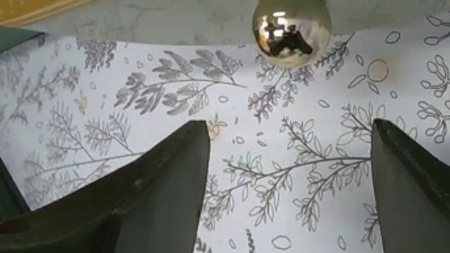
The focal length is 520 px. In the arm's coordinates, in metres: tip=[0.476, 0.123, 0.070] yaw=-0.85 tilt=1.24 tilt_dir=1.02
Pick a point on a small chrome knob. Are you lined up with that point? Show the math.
Small chrome knob: pixel (290, 26)
Spot straight below the gripper: (386, 148)
Error right in the image ≈ 0.011 m (as if seen from straight overhead; perspective puts the point's pixel left of the landing spot)
Error up in the image ≈ 0.026 m
Image right, in the arm's axes = (cos(yaw), sin(yaw)) = (cos(-0.85), sin(-0.85)) = (0.660, -0.751)
Image up, in the arm's axes = (-sin(yaw), cos(yaw)) = (0.751, 0.660)
Move = error right · image right + error up · image up = 0.011 · (0.660, -0.751) + 0.026 · (0.751, 0.660) = (0.027, 0.009) m
Goal = tip + move = (0.476, 0.123) + (0.027, 0.009) = (0.503, 0.132) m
Length of the move = √(0.027² + 0.009²) = 0.028 m
Lined up (within 0.02 m)? 0.028 ≥ 0.02, so no
